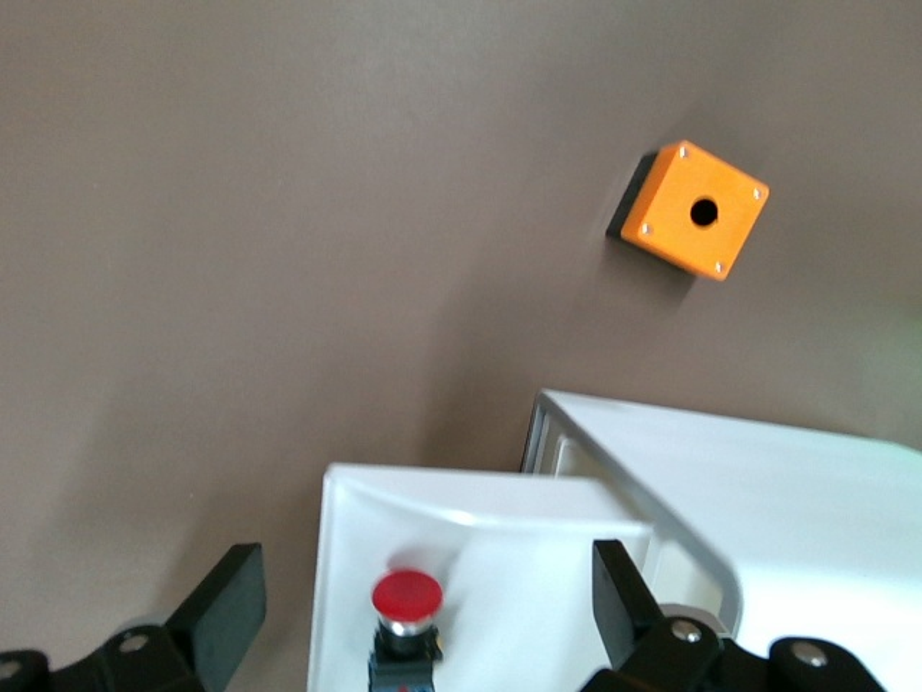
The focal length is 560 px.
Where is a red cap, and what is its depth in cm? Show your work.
Pixel: (405, 594)
Edges: (372, 596), (441, 596)
Size in pixels = 441 - 372 = 69 px
True size ≈ 3.7 cm
Distance = focal length · true size / size in pixels = 560 · 3.7 / 69 = 30.0 cm
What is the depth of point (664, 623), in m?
0.109
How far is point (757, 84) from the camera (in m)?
0.441
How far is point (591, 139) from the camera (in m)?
0.435
